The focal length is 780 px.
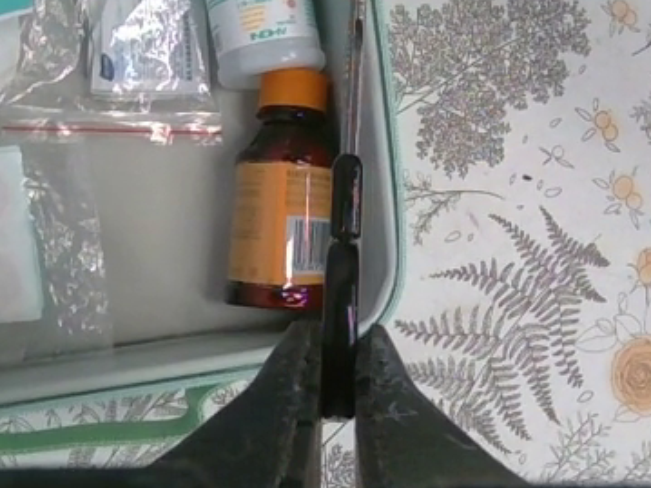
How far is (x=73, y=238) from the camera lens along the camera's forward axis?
12.69 inches

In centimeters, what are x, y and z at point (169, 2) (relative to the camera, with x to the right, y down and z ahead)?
(-6.9, -10.7, 34.7)

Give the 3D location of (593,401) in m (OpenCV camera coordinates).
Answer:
(0.138, 0.081, 0.397)

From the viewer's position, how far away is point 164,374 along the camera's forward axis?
268 millimetres

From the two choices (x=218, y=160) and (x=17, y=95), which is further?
(x=218, y=160)

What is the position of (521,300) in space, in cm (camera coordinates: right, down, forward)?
(9.8, 2.8, 38.9)

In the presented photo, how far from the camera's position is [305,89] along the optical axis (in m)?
0.33

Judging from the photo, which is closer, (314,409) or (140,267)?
(314,409)

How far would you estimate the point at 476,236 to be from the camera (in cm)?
38.4

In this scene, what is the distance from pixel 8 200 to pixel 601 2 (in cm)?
30.7

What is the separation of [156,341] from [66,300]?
0.04 meters

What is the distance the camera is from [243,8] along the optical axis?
321 mm

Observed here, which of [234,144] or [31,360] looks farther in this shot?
[234,144]

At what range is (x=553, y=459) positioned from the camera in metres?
0.39

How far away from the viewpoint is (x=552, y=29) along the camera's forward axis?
0.40 m

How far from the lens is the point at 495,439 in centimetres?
38.3

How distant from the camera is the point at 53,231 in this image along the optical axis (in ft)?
1.04

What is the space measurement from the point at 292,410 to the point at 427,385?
0.29 metres

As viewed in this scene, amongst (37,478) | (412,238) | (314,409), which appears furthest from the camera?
(412,238)

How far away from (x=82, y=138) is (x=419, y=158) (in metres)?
0.16

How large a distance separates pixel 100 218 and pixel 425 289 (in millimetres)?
154

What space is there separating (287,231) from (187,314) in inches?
2.49

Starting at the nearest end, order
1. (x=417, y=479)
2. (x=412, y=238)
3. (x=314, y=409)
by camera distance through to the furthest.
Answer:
1. (x=417, y=479)
2. (x=314, y=409)
3. (x=412, y=238)
